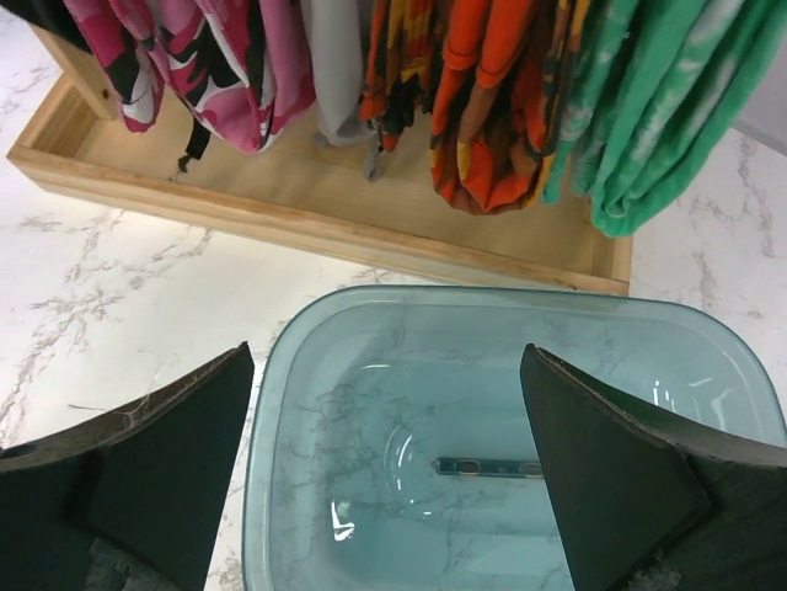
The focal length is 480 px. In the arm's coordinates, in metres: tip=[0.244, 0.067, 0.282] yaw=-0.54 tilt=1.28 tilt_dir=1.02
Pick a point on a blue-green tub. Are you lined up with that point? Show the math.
Blue-green tub: pixel (264, 408)
Spot straight below the gripper: (377, 453)
Offset right in the image ≈ -0.077 m
Offset up in the image ≈ 0.021 m
Image right, in the arm's axes = (cos(yaw), sin(yaw)) = (cos(-0.54), sin(-0.54)) = (0.858, -0.514)
Image up, in the arm's axes = (-sin(yaw), cos(yaw)) = (0.514, 0.858)
Move = offset right × image right + offset up × image up = -0.077 × (0.858, -0.514) + 0.021 × (0.514, 0.858) = (-0.055, 0.058) m
Goal = tip + move = (0.244, 0.067) + (-0.055, 0.058) = (0.189, 0.125) m
Distance to move = √((-0.055)² + 0.058²) = 0.080 m
Lined up (within 0.02 m)? 0.080 ≥ 0.02, so no
